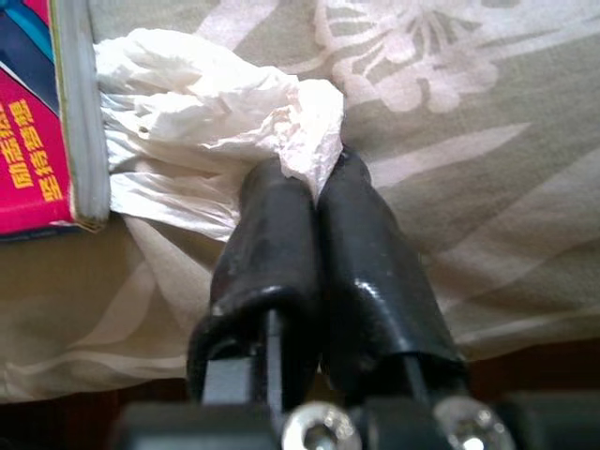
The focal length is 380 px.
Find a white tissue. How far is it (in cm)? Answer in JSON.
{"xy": [194, 114], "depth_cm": 9.6}
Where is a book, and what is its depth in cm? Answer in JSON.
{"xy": [52, 142], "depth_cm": 9.5}
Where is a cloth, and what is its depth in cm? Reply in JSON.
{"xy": [473, 96], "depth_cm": 8.3}
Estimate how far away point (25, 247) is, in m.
0.109
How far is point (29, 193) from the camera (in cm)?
9.6
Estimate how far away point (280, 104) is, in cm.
9.5
